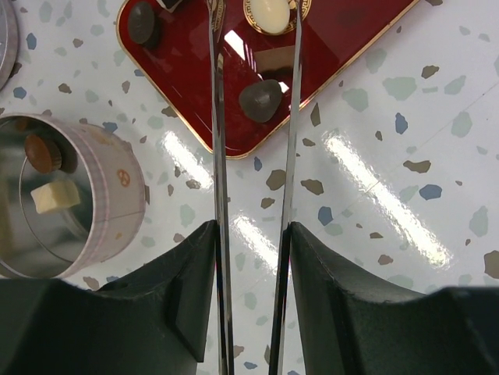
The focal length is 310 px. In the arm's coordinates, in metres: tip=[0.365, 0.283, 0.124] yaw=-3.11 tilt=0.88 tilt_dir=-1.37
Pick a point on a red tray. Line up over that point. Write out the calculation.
Red tray: pixel (340, 27)
Where the gripper would land: (280, 211)
Gap right in the image ≈ 0.048 m
Gap up in the image ≈ 0.145 m
Image right, in the arm's axes = (cos(yaw), sin(yaw)) = (cos(-3.11), sin(-3.11)) = (-1.000, -0.032)
Image up, in the arm's axes = (-sin(yaw), cos(yaw)) = (0.032, -1.000)
Move = gap right × image right + gap up × image up = 0.048 × (-1.000, -0.032) + 0.145 × (0.032, -1.000) = (-0.043, -0.147) m
Goal = tip + move = (0.365, 0.283) + (-0.043, -0.147) = (0.322, 0.136) m
Distance to move = √((-0.043)² + (-0.147)²) = 0.153 m
Lined up to begin with (within 0.02 m)? 0.153 ≥ 0.02, so no
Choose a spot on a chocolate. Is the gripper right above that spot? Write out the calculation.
Chocolate: pixel (42, 151)
Where the gripper would land: (280, 211)
Gap right in the image ≈ -0.209 m
Gap up in the image ≈ 0.051 m
Image right, in the arm's axes = (cos(yaw), sin(yaw)) = (cos(-3.11), sin(-3.11)) = (-1.000, -0.032)
Image up, in the arm's axes = (-sin(yaw), cos(yaw)) = (0.032, -1.000)
Move = gap right × image right + gap up × image up = -0.209 × (-1.000, -0.032) + 0.051 × (0.032, -1.000) = (0.211, -0.044) m
Goal = tip + move = (0.365, 0.283) + (0.211, -0.044) = (0.576, 0.239) m
Distance to move = √(0.211² + (-0.044)²) = 0.216 m
Lined up (within 0.02 m)? 0.216 ≥ 0.02, so no
